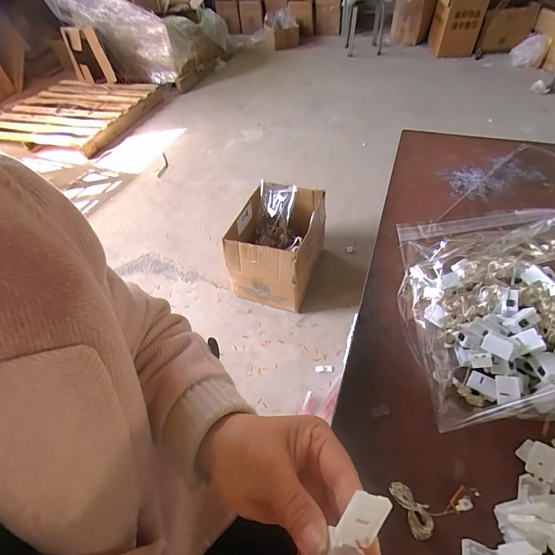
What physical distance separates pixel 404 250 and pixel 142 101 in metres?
2.78

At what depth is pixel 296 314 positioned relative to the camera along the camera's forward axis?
48.94 inches

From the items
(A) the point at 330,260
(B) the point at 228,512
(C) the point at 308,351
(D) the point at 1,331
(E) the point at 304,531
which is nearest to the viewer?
(E) the point at 304,531

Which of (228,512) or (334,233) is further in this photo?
(334,233)

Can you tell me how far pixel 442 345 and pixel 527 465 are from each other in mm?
120

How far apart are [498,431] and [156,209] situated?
1726 millimetres

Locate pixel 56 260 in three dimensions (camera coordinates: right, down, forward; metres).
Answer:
(-0.143, -0.011, 0.208)

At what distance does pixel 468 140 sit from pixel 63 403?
0.75 meters

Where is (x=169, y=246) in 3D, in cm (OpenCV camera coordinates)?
(-51.0, -14.9, 152.2)

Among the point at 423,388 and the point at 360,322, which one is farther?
the point at 360,322

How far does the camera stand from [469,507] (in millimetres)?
262

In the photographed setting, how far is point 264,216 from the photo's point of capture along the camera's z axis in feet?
4.27

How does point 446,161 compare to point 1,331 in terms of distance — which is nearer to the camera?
point 1,331

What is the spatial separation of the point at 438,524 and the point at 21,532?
0.955 feet

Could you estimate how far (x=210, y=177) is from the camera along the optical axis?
5.965ft

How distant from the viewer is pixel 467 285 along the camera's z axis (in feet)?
1.30

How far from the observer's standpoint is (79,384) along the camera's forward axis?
21.3 cm

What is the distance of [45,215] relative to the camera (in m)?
0.21

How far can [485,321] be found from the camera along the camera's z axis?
340 millimetres

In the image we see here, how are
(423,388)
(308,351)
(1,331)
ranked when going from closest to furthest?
(1,331) < (423,388) < (308,351)

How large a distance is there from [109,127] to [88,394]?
2551mm

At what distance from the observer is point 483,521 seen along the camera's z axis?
26.3 cm

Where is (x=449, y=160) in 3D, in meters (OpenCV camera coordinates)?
(0.316, -0.215, 0.590)
